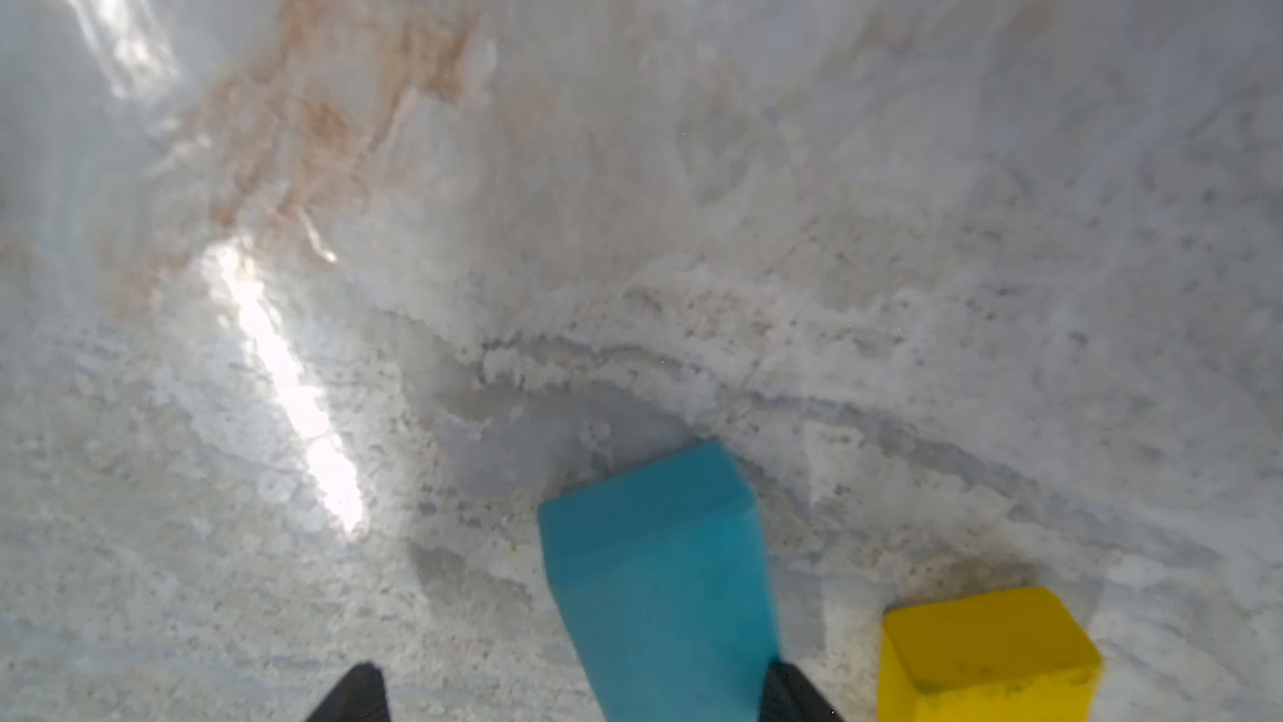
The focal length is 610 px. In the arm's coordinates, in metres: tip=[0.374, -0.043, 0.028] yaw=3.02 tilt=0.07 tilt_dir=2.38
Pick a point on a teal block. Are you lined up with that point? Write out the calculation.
Teal block: at (661, 616)
Where the gripper would land: (578, 684)
Offset right in the picture ≈ 0.012 m
Offset up in the picture ≈ 0.019 m
Picture right, in the arm's axes = (cos(yaw), sin(yaw)) = (cos(3.02), sin(3.02)) = (-0.993, 0.121)
Picture up, in the arm's axes = (-sin(yaw), cos(yaw)) = (-0.121, -0.993)
Move = offset right · picture right + offset up · picture up = 0.012 · (-0.993, 0.121) + 0.019 · (-0.121, -0.993) = (-0.014, -0.017) m
Target = tip + move = (0.374, -0.043) + (-0.014, -0.017) = (0.360, -0.060) m
Length of the move = √((-0.014)² + (-0.017)²) = 0.022 m
Lined up (within 0.02 m)? 0.022 ≥ 0.02, so no
